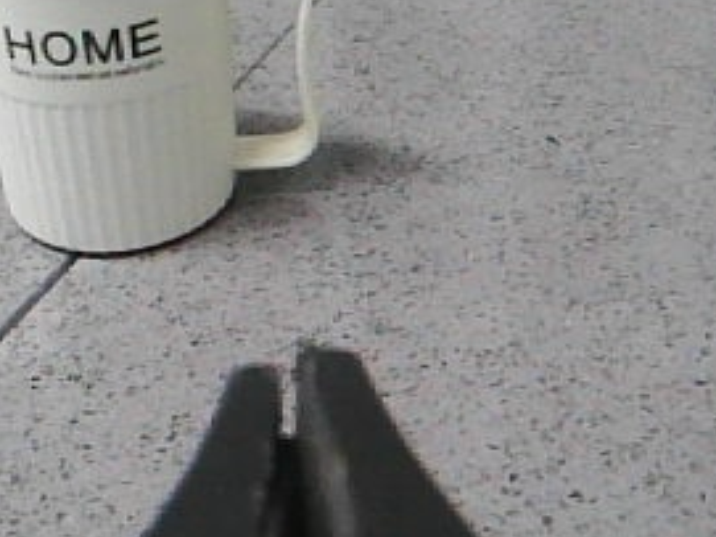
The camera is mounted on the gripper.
[INFO] estimated 3D distance, the point at (67, 255) to the point at (587, 509): 7.0 inches
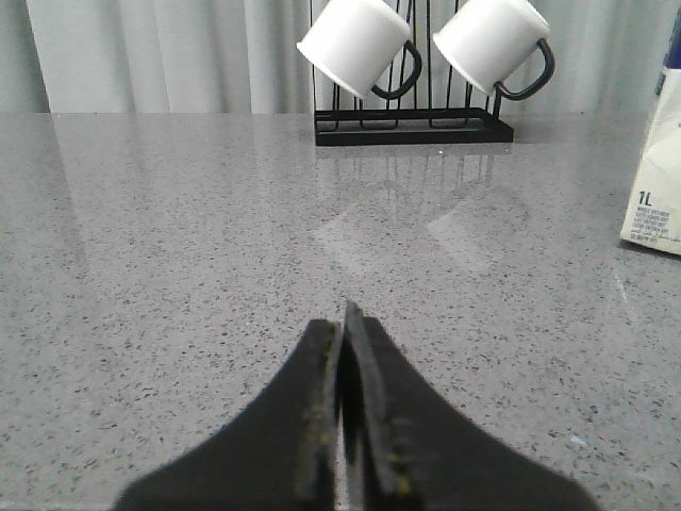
[INFO] estimated 3D distance, the point at (537, 338) to the point at (143, 279): 8.8 inches
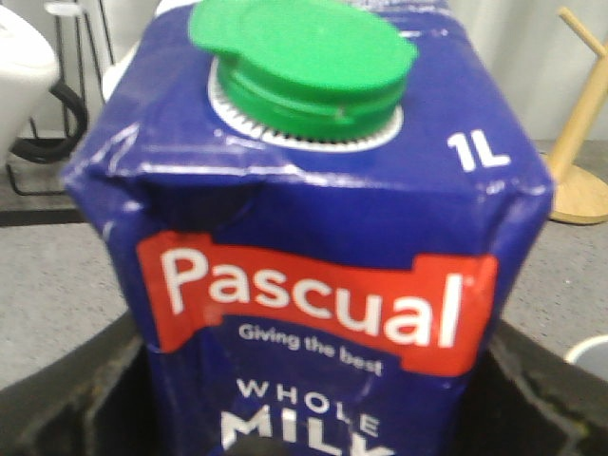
[INFO] estimated 3D distance, the point at (517, 378) to the point at (427, 79): 1.9 inches
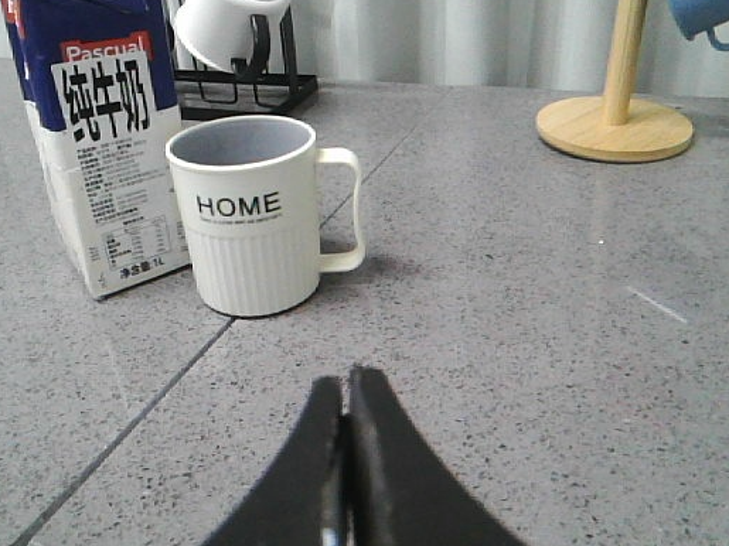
[INFO] estimated 3D distance, the point at (566, 403) to the point at (523, 68): 20.2 inches
